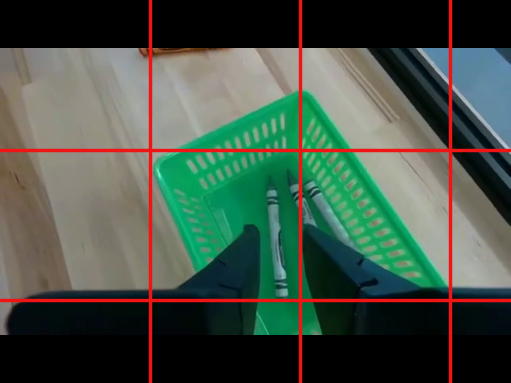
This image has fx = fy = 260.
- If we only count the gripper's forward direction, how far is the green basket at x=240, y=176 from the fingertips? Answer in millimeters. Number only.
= 105
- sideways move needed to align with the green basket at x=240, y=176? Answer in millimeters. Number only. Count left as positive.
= +27
